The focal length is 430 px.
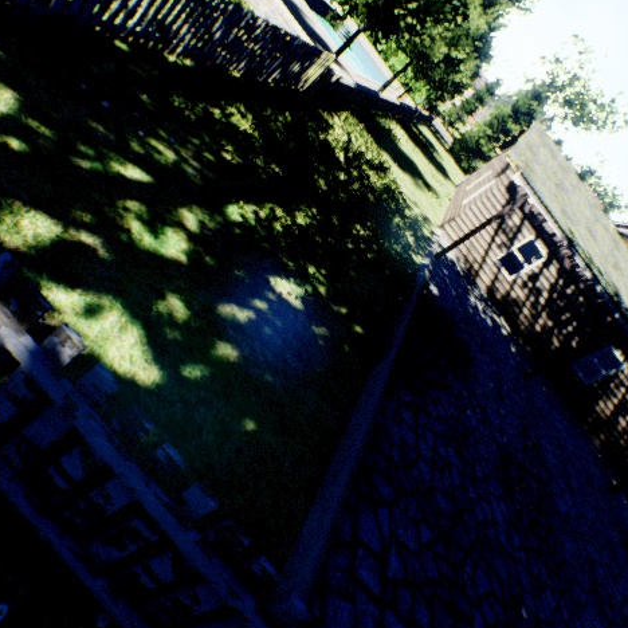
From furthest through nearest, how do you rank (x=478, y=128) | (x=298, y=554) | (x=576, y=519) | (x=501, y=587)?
(x=478, y=128) > (x=576, y=519) > (x=501, y=587) > (x=298, y=554)

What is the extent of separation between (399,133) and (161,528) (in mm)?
22408

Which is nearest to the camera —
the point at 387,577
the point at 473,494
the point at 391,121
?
the point at 387,577

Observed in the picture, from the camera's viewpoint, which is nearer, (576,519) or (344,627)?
(344,627)

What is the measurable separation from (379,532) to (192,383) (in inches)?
102

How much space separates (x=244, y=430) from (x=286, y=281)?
7.81 feet

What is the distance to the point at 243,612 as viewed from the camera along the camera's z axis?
2.18 meters

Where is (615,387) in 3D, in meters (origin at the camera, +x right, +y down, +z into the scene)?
(11.30, 2.70, 15.48)

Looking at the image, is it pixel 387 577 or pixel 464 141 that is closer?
pixel 387 577

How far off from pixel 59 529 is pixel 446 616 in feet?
13.8

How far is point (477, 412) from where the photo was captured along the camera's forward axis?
8704 mm

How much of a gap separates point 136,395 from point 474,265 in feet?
47.1

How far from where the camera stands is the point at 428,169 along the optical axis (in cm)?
2228

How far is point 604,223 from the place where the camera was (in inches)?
818

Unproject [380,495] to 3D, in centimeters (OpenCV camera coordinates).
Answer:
(78, 205, 509)

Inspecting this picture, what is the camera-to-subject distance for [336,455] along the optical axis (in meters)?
4.87

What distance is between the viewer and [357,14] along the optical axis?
12.1 m

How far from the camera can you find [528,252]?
28.4 m

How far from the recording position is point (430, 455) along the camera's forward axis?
640 centimetres

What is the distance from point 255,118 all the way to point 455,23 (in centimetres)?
915

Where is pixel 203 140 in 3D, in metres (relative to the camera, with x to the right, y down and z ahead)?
(-1.61, -2.57, 6.25)

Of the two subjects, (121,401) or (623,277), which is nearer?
(121,401)

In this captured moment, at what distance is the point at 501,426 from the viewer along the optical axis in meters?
9.36
